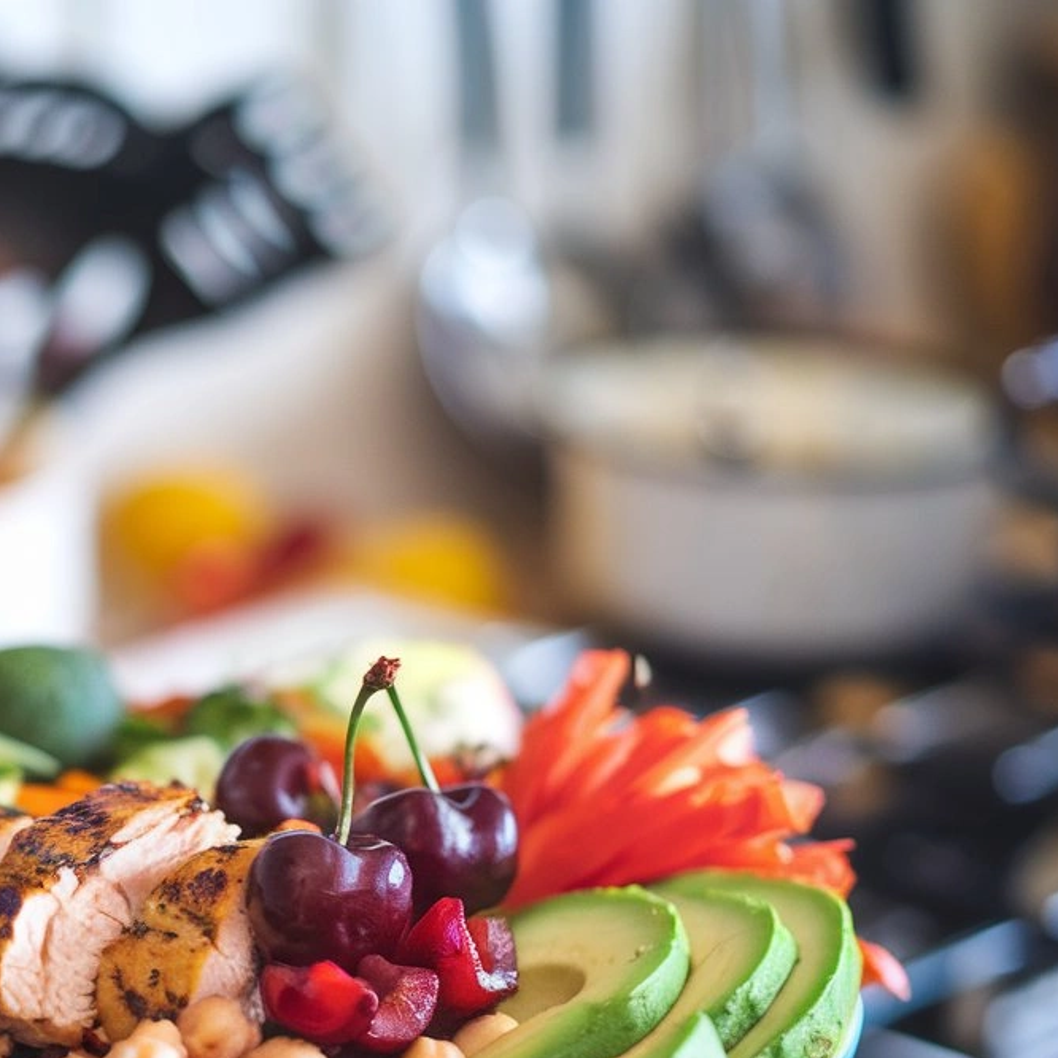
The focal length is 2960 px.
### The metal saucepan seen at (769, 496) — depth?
around 1040 millimetres

